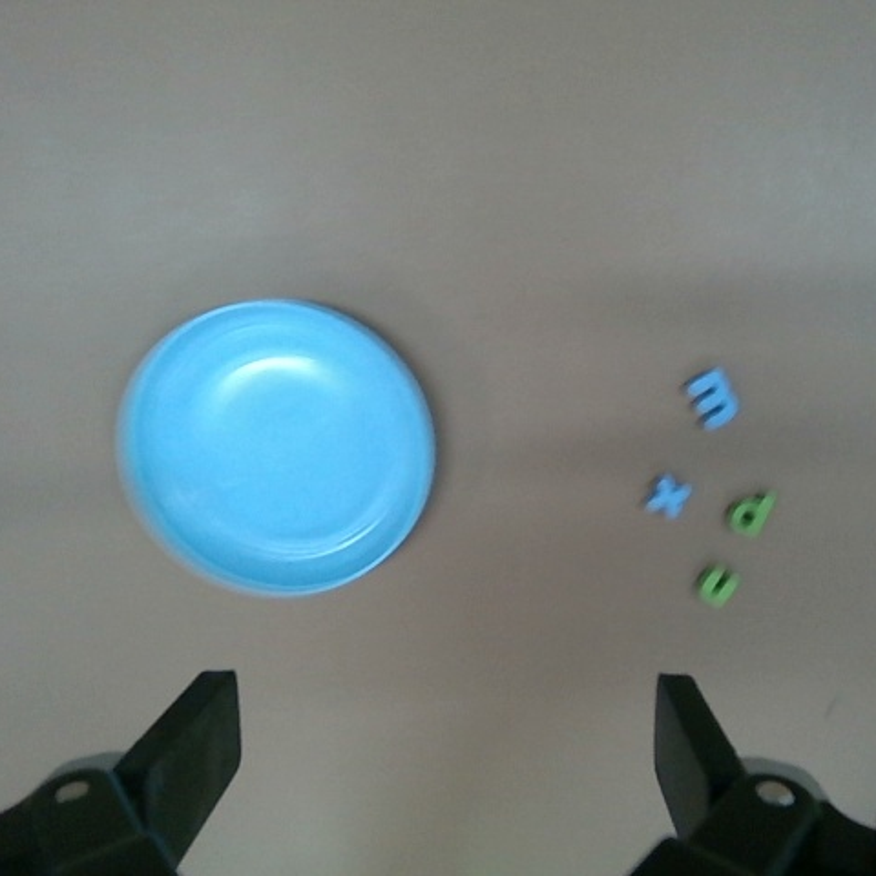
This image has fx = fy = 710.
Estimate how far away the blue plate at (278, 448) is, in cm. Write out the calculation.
True span ≈ 20.1 cm
Edges: (150, 350), (402, 539)
Apparent span = √((402 - 150)² + (539 - 350)²) = 315 px
Depth = focal length × true span / apparent span = 710 × 20.1 / 315 = 45.3 cm
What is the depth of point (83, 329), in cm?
46.3
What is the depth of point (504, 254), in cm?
46.2
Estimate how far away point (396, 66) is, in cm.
43.2
